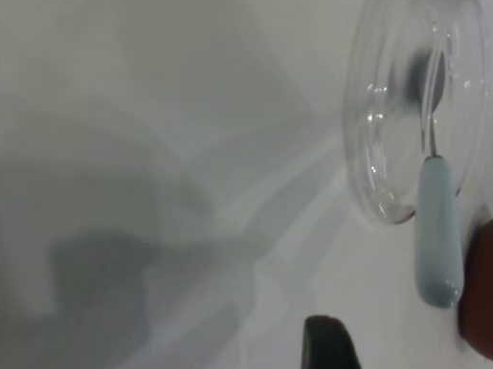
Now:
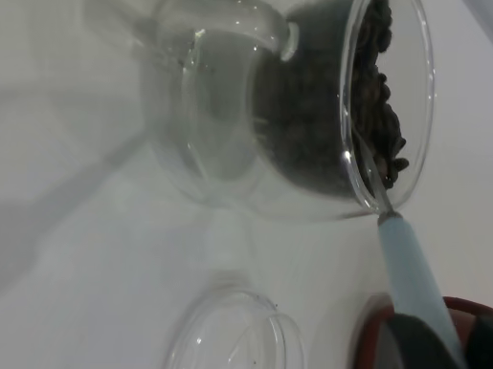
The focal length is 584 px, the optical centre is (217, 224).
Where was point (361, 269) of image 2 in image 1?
[487, 151]
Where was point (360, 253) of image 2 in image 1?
[490, 133]
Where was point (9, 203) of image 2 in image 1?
out of view
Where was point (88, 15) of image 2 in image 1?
out of view
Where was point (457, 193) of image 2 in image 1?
out of view
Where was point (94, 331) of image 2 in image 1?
out of view
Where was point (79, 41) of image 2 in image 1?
out of view
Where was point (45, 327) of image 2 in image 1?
out of view
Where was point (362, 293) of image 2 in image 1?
[483, 178]
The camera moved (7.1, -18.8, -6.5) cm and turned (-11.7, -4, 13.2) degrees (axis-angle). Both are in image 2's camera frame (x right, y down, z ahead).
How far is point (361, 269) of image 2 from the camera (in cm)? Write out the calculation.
In image 1: (487, 151)
Lens distortion: small
Corrected for the turn = (487, 151) rotated by (11.7, 4, -13.2) degrees = (515, -51)
Parallax in y = -51 - 269 = -320 px
Pixels from centre = -51 - 224 = -275 px
Depth = (focal length * move down - pixels from centre * move ahead) / parallax = (584 * (-18.8) - (-275) * (-6.5)) / (-320) = (-10979.2 - 1787.5) / (-320) = -12766.7 / (-320) = 39.9 cm
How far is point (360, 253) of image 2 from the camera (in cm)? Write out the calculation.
In image 1: (490, 133)
Lens distortion: small
Corrected for the turn = (490, 133) rotated by (11.7, 4, -13.2) degrees = (516, -73)
Parallax in y = -73 - 253 = -326 px
Pixels from centre = -73 - 224 = -297 px
Depth = (focal length * move down - pixels from centre * move ahead) / parallax = (584 * (-18.8) - (-297) * (-6.5)) / (-326) = (-10979.2 - 1930.5) / (-326) = -12909.7 / (-326) = 39.6 cm
